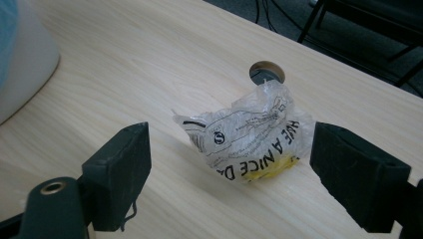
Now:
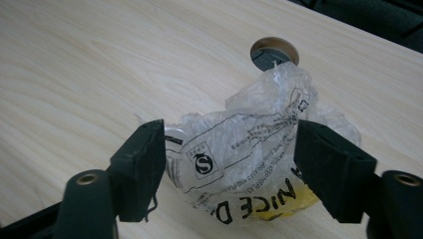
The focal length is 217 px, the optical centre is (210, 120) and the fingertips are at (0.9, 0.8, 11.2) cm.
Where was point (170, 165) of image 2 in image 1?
[198, 139]
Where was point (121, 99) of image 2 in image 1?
[154, 101]
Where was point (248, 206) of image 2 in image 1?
[245, 168]
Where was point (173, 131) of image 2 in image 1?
[199, 120]
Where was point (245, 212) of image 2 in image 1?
[243, 171]
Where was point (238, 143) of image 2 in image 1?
[240, 127]
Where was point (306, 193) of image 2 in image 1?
[281, 160]
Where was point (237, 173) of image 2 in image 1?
[239, 144]
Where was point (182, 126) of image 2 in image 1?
[204, 117]
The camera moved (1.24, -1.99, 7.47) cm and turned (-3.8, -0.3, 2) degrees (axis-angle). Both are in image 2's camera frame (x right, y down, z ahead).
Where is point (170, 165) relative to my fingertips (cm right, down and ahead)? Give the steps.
Same point in image 1: (198, 139)
Lens distortion: small
Without the rotation = (198, 139) rotated by (3.8, 0.3, -2) degrees = (200, 125)
Disparity in y = 125 - 165 = -40 px
Pixels from centre = 125 - 120 = 5 px
Depth = (focal length * move down - pixels from centre * move ahead) / disparity = (217 * (-1.99) - 5 * 7.47) / (-40) = (-431.83 - 37.35) / (-40) = -469.18 / (-40) = 11.7 cm
Right of the camera = (x - centre x) * depth / focal length = (170 - 210) * 11.7 / 217 = -2.2 cm
Down from the camera = (y - centre y) * depth / focal length = (165 - 120) * 11.7 / 217 = 2.4 cm
Offset = (right, down, depth) - fingertips = (-2.2, 2.4, 11.7) - (0.9, 0.8, 11.2) = (-3.1, 1.6, 0.5) cm
Would the fingertips close on that exact spot? maybe
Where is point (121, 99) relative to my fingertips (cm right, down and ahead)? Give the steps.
Same point in image 1: (154, 101)
Lens distortion: small
Without the rotation = (154, 101) rotated by (3.8, 0.3, -2) degrees = (154, 88)
Disparity in x = 154 - 121 = 33 px
Pixels from centre = 154 - 210 = -56 px
Depth = (focal length * move right - pixels from centre * move ahead) / disparity = (217 * 1.24 - (-56) * 7.47) / 33 = (269.08 - (-418.32)) / 33 = 687.4 / 33 = 20.8 cm
Right of the camera = (x - centre x) * depth / focal length = (121 - 210) * 20.8 / 217 = -8.5 cm
Down from the camera = (y - centre y) * depth / focal length = (99 - 120) * 20.8 / 217 = -2.0 cm
Offset = (right, down, depth) - fingertips = (-8.5, -2.0, 20.8) - (0.9, 0.8, 11.2) = (-9.4, -2.8, 9.6) cm
Would the fingertips close on that exact spot? no
